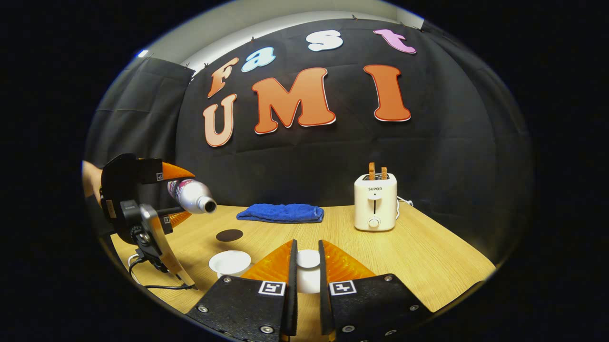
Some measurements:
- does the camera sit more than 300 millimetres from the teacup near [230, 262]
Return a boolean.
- False
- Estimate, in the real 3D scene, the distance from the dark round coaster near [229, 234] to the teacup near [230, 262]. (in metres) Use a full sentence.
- As the crow flies, the dark round coaster near [229, 234] to the teacup near [230, 262] is 0.268 metres.
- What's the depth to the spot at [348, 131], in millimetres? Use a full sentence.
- From where the picture was taken, the spot at [348, 131] is about 526 millimetres away.
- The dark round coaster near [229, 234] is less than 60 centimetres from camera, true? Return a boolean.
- True
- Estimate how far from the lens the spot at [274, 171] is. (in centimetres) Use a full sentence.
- The spot at [274, 171] is at a depth of 66.6 centimetres.
